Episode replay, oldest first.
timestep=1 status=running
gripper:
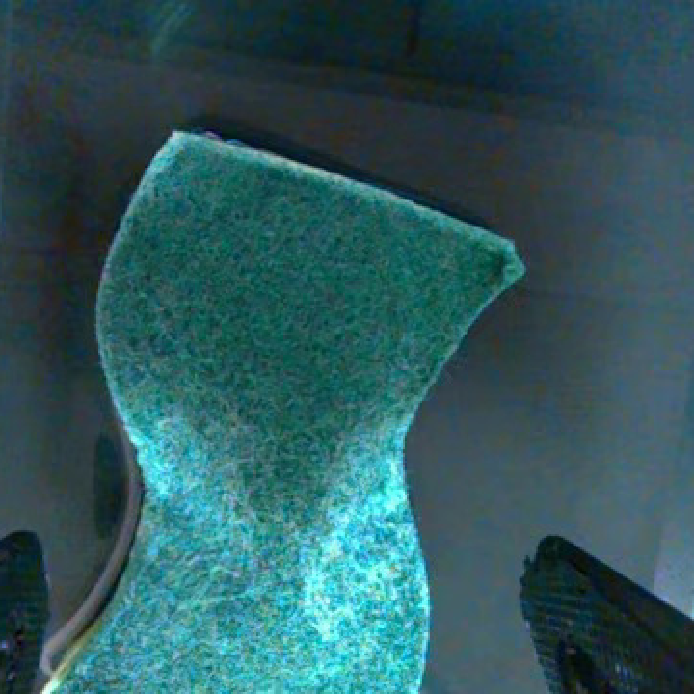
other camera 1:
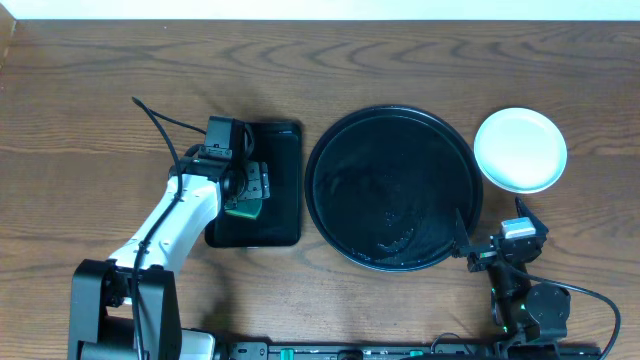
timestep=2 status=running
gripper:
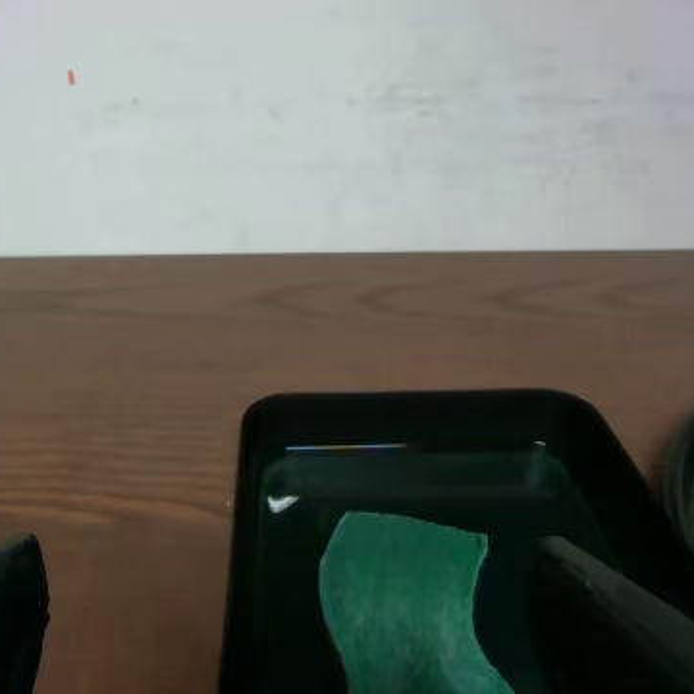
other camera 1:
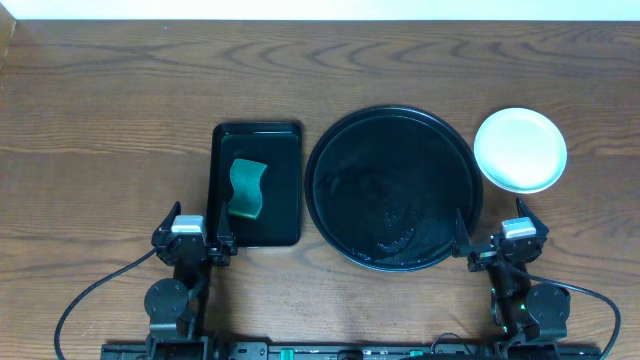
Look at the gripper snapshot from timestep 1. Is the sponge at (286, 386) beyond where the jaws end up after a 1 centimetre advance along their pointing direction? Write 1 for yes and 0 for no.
1
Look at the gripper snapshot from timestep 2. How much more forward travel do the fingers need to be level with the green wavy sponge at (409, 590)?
Roughly 10.8 centimetres.
